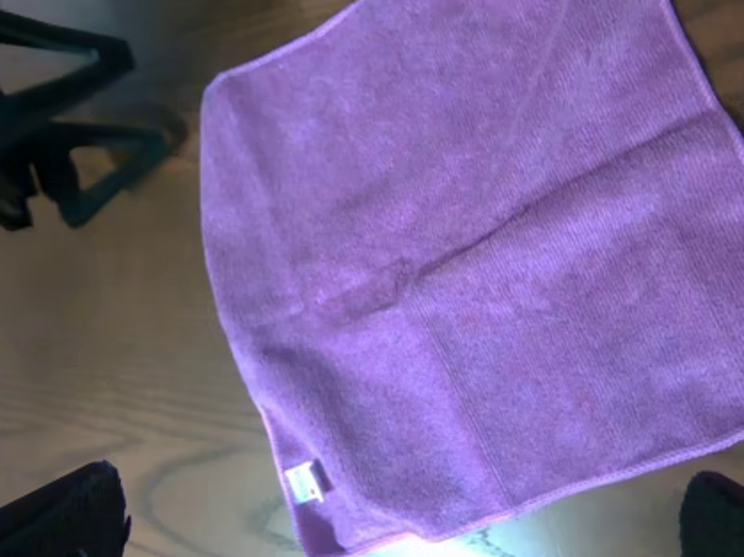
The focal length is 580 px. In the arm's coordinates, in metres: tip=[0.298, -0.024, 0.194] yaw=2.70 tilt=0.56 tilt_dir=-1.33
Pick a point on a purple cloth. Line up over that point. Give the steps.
Purple cloth: pixel (528, 320)
Going straight down, the gripper lands at: (552, 371)
Gap right in the picture ≈ -0.013 m
Gap up in the picture ≈ 0.025 m
Picture right, in the arm's axes = (cos(yaw), sin(yaw)) = (cos(2.70), sin(2.70)) = (-0.904, 0.427)
Picture up, in the arm's axes = (-sin(yaw), cos(yaw)) = (-0.427, -0.904)
Move = gap right · picture right + gap up · picture up = -0.013 · (-0.904, 0.427) + 0.025 · (-0.427, -0.904) = (0.001, -0.028) m
Target = tip + move = (0.298, -0.024) + (0.001, -0.028) = (0.299, -0.052) m
Length of the move = √(0.001² + (-0.028)²) = 0.028 m
Already lined up (within 0.02 m)? 0.028 ≥ 0.02, so no
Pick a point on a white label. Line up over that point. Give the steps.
White label: pixel (302, 474)
Going straight down, the gripper lands at: (552, 371)
Gap right in the picture ≈ -0.142 m
Gap up in the picture ≈ -0.068 m
Picture right, in the arm's axes = (cos(yaw), sin(yaw)) = (cos(2.70), sin(2.70)) = (-0.904, 0.427)
Picture up, in the arm's axes = (-sin(yaw), cos(yaw)) = (-0.427, -0.904)
Move = gap right · picture right + gap up · picture up = -0.142 · (-0.904, 0.427) + (-0.068) · (-0.427, -0.904) = (0.157, 0.001) m
Target = tip + move = (0.298, -0.024) + (0.157, 0.001) = (0.455, -0.023) m
Length of the move = √(0.157² + 0.001²) = 0.157 m
Already lined up (within 0.02 m)? 0.157 ≥ 0.02, so no
